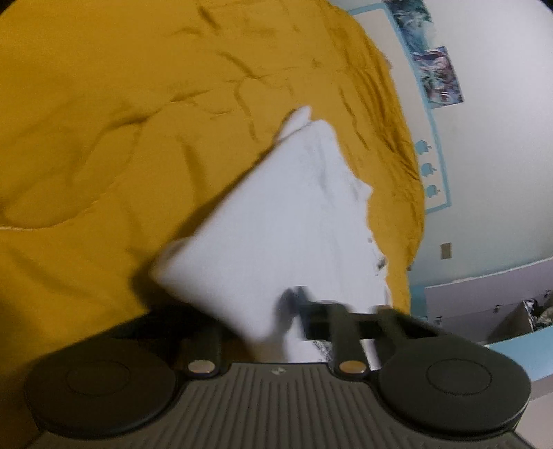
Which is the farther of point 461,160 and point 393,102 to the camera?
point 461,160

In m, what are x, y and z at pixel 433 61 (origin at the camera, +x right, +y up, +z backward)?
(1.059, 1.139, -1.244)

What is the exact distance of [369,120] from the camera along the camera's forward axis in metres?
1.09

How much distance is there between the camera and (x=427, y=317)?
5.929ft

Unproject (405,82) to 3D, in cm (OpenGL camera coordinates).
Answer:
(85.3, 98.2, -138.1)

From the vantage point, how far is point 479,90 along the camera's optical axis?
119.7 centimetres

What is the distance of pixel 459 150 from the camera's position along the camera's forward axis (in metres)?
1.48

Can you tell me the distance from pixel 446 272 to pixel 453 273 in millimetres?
80

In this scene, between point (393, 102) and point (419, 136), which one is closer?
point (393, 102)

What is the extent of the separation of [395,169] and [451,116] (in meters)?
0.72

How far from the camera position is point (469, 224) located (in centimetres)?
168.6

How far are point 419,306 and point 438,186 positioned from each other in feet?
3.42

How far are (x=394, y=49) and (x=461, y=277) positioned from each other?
79.06 inches

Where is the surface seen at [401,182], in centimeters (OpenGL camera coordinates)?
(71.0, 26.8, -136.6)

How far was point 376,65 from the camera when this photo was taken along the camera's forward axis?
1.12 meters

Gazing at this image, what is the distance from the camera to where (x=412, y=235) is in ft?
4.75

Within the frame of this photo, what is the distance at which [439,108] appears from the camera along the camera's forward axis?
1398mm

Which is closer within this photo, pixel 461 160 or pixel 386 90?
pixel 386 90

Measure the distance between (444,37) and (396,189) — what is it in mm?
1217

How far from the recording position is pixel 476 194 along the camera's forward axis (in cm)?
155.8

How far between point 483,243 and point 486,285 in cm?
42.0
